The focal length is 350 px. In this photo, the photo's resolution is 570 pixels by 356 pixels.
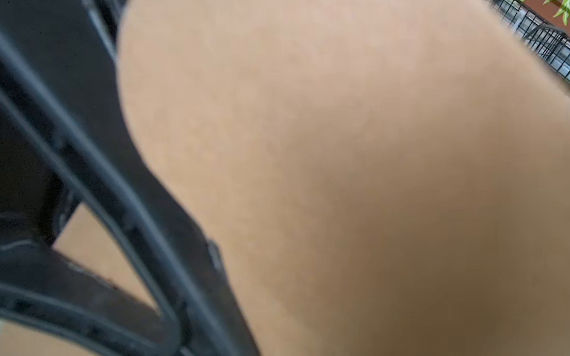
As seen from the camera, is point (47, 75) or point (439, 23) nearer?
point (439, 23)

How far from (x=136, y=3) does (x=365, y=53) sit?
0.036m

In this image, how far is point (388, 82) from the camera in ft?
0.146

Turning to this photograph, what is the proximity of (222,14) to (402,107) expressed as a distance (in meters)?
0.028

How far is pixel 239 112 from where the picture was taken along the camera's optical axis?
0.187 feet

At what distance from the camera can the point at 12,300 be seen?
0.259ft

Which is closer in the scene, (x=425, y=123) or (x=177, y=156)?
(x=425, y=123)

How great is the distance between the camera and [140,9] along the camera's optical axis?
0.060 metres

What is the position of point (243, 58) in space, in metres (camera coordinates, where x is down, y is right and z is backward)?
(-0.016, -0.005, -0.054)

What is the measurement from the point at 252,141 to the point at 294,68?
1.3cm

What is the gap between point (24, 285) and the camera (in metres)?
0.079

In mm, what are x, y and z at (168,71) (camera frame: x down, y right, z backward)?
(-15, -17, -61)

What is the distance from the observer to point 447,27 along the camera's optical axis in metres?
0.040

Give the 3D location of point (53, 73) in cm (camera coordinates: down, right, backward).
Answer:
(-1.5, -3.5, -6.7)

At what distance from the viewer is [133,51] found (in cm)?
6.4

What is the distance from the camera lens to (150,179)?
0.068 metres

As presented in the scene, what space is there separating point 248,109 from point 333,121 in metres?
0.014

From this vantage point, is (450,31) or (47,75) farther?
(47,75)

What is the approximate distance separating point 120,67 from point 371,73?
4.3 cm

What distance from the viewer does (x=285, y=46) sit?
50 mm
